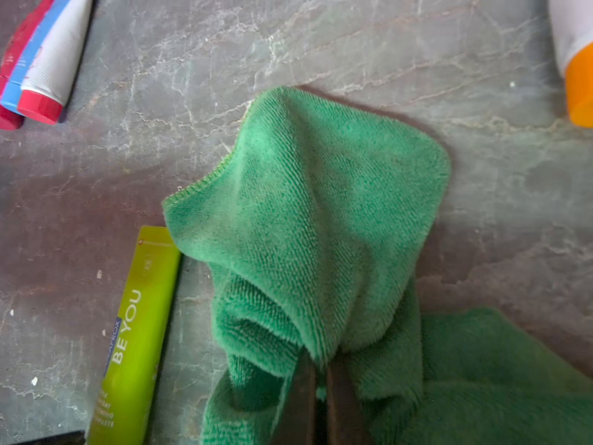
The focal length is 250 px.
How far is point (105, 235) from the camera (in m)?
0.21
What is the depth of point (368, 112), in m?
0.13
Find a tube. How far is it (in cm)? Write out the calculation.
Position in the image: (137, 339)
Edge pixels: (113, 332), (163, 345)
Size in pixels = √((163 − 113)² + (345 − 332)²) = 52 px
Physical size ≈ 3.1 cm
Depth = focal length × physical size ÷ size in pixels = 250 × 3.1 ÷ 52 = 14.9 cm
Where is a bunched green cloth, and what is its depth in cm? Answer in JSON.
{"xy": [318, 200], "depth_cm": 11.7}
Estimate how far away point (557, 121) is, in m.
0.10
